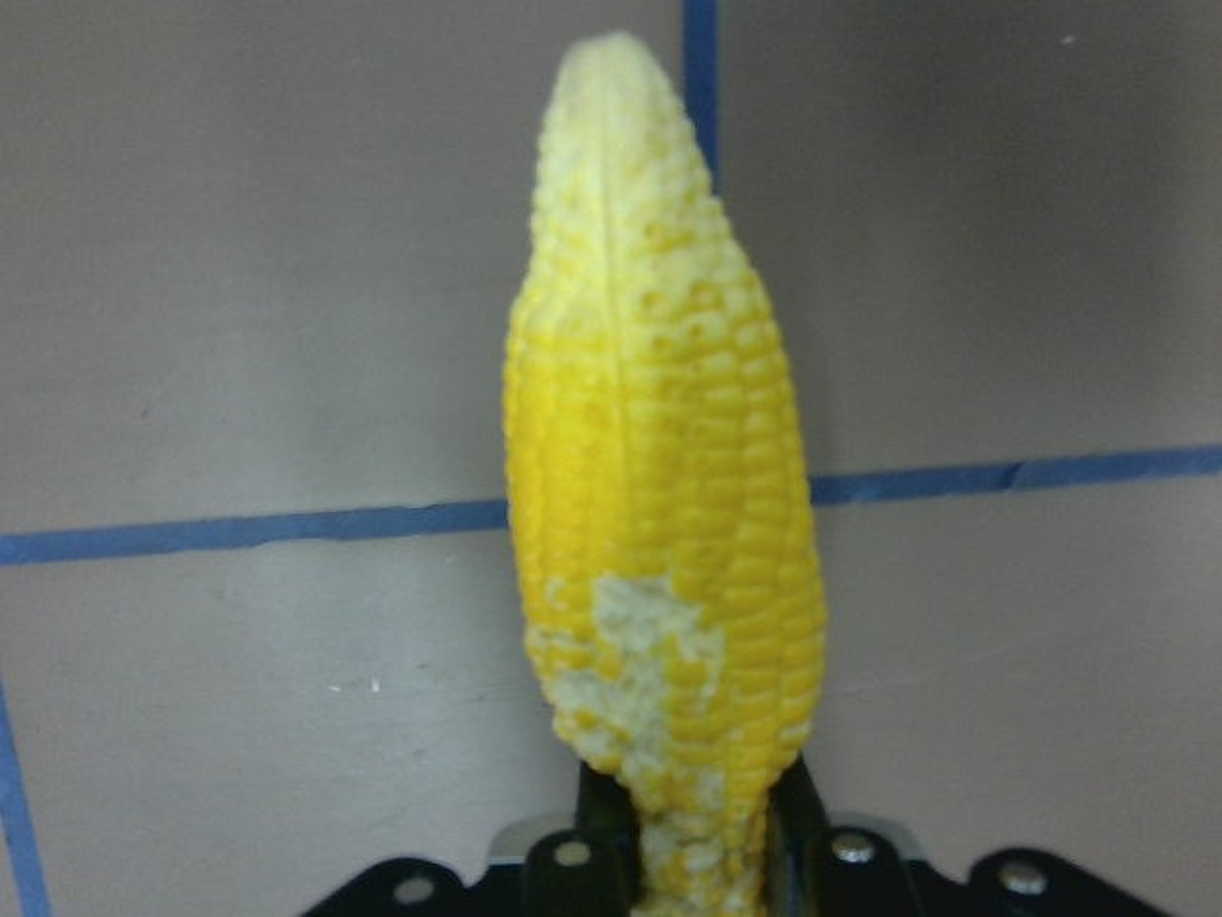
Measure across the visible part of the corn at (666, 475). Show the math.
Actual size ≈ 4.3 cm
Edges: (511, 495), (803, 459)
Size in pixels = √((803 - 511)² + (495 - 459)²) = 294 px
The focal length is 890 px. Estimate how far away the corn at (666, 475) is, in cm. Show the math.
Depth = focal length × actual size / size in pixels = 890 × 4.3 / 294 = 13.0 cm
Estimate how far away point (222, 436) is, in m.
0.275
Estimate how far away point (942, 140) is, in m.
0.268
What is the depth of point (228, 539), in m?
0.283
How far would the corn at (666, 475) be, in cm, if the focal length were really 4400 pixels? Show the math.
Depth = focal length × actual size / size in pixels = 4400 × 4.3 / 294 = 64.4 cm
